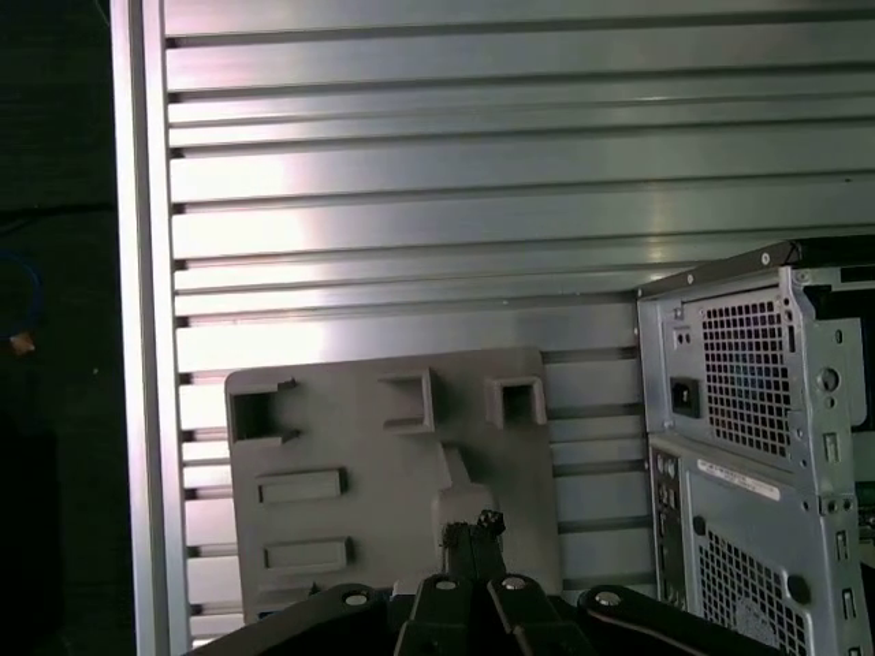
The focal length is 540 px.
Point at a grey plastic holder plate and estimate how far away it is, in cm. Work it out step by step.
Location: (347, 450)
Edges: (234, 496), (551, 469)
Apparent span = sqrt((551 - 234)^2 + (496 - 469)^2) = 318 px
True span: about 21.7 cm
Depth = focal length * true span / apparent span = 540 * 21.7 / 318 = 36.8 cm
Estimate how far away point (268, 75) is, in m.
0.382
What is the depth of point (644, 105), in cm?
38.6
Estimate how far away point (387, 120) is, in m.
0.383
